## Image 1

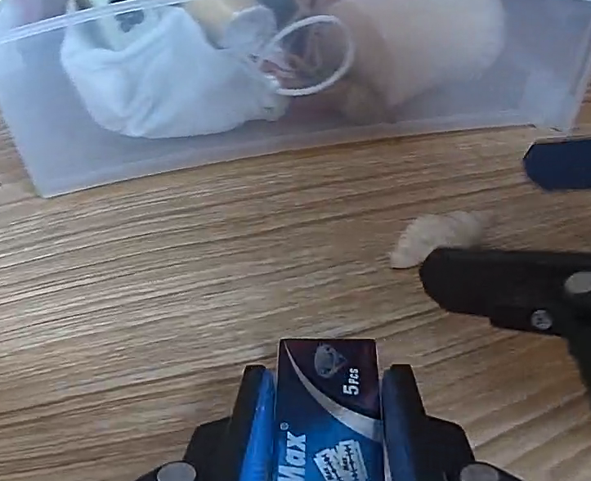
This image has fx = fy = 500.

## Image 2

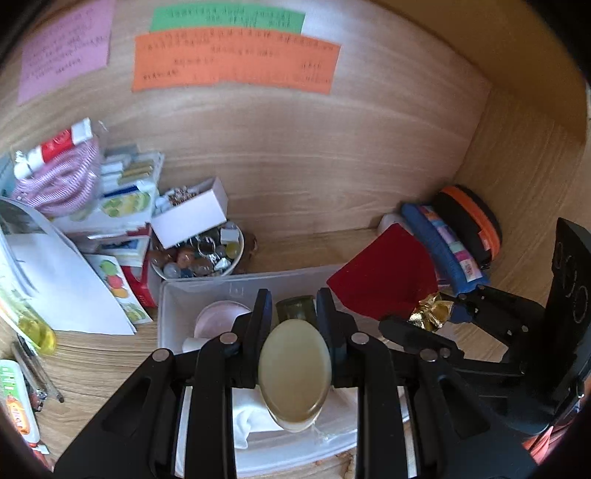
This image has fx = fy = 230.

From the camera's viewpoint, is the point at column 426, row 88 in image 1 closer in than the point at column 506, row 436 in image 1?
No
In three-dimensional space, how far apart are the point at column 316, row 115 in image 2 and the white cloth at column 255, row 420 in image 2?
300 millimeters
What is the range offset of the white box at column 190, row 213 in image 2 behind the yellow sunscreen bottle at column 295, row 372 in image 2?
127 millimeters
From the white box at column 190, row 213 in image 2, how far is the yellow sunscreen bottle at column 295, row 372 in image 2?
171 millimeters
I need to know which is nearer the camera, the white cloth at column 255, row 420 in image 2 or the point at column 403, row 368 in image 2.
The point at column 403, row 368 in image 2
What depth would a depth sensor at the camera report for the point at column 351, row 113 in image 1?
198 millimeters
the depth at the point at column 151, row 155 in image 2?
189 millimeters
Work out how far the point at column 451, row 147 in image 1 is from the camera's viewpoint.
209 millimeters
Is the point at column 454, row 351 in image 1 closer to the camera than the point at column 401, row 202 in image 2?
Yes
